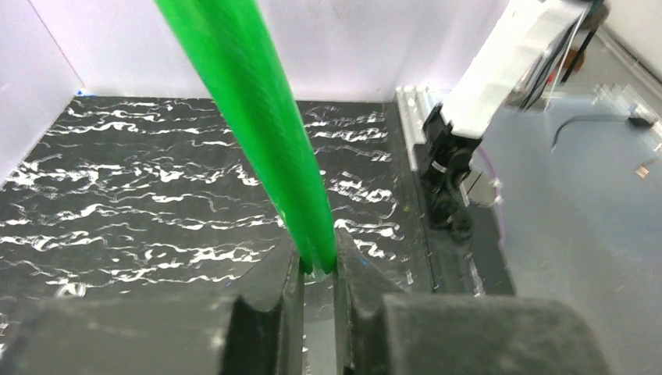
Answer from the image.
Is the spot at pixel x=60, y=126 more remote from the camera than the green tube seen at x=258, y=118? Yes or no?
Yes
Is the spot at pixel x=32, y=21 more remote from the camera than the spot at pixel x=265, y=126? Yes or no?
Yes
Is the spot at pixel x=160, y=67 more remote from the camera than the spot at pixel x=76, y=186? Yes or no?
Yes
